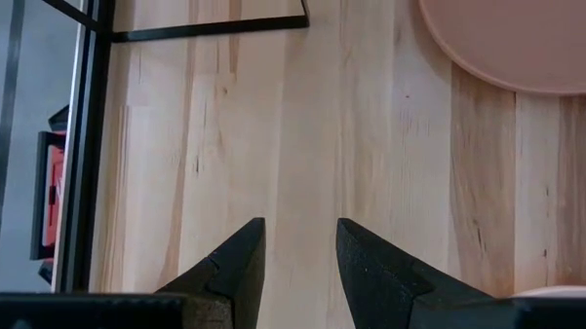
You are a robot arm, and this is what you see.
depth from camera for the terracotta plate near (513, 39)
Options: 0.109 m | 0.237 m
0.237 m
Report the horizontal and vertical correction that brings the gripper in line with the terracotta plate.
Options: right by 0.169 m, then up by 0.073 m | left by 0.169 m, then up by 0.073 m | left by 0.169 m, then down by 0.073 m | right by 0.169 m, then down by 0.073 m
right by 0.169 m, then up by 0.073 m
